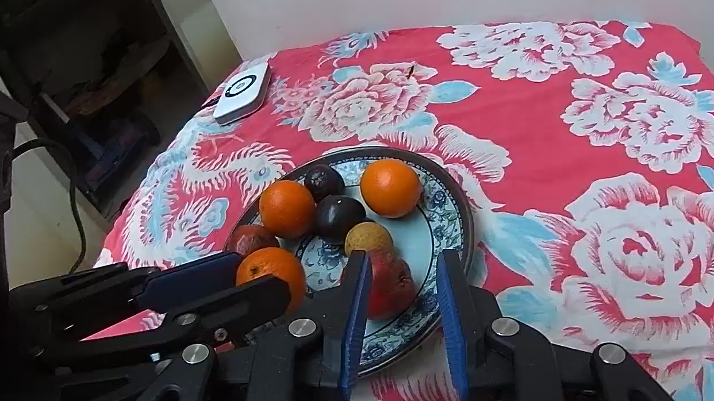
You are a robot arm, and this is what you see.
Is it false or true that the tan fruit seen at (368, 235) lies on the side of the red fruit seen at (246, 238) opposite the right?
false
After spinning the image half a turn, is the red fruit seen at (246, 238) on the left-hand side?
no
